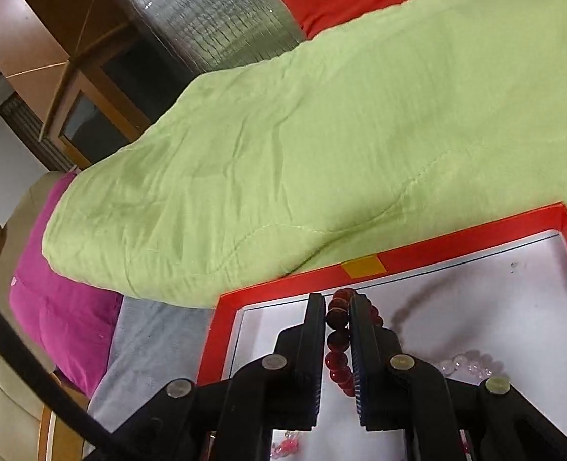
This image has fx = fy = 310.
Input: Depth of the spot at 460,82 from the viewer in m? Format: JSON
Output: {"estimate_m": 0.161}
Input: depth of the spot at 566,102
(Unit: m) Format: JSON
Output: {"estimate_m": 0.106}
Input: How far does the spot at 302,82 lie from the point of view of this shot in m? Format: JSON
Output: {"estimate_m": 0.306}
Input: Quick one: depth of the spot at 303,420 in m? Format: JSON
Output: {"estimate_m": 0.070}
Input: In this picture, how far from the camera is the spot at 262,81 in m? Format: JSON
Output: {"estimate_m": 0.397}
